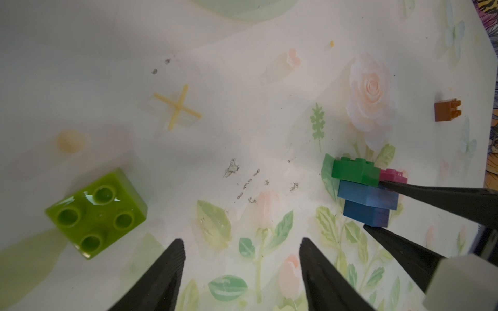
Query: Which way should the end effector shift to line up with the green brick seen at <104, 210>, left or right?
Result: left
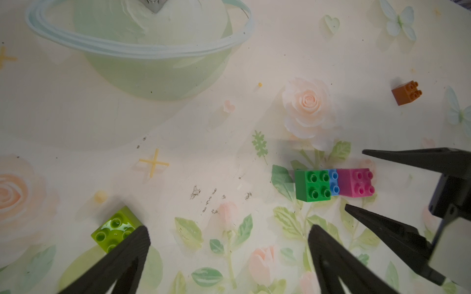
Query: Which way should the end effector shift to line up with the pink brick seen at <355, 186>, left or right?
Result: right
